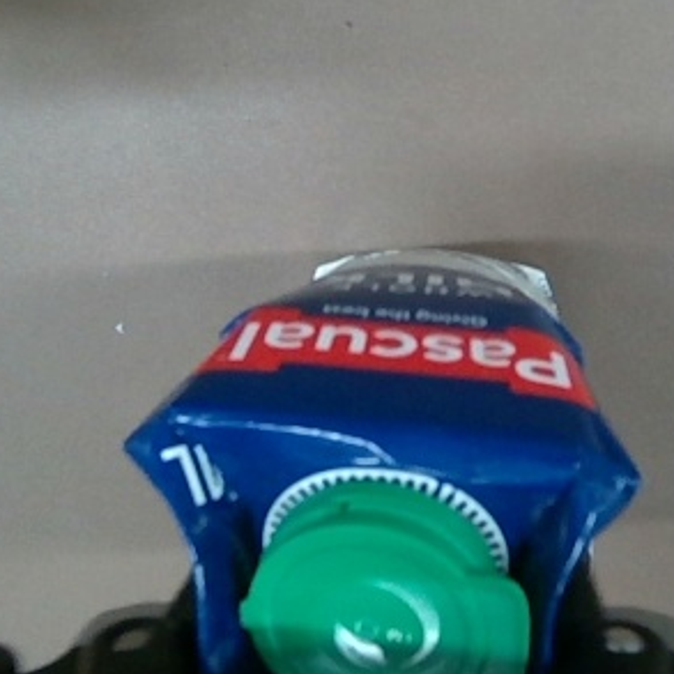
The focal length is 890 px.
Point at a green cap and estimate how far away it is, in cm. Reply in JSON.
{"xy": [383, 608], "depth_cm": 10.3}
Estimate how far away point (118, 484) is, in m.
0.301
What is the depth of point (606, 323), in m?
0.299
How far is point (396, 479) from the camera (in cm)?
10.8
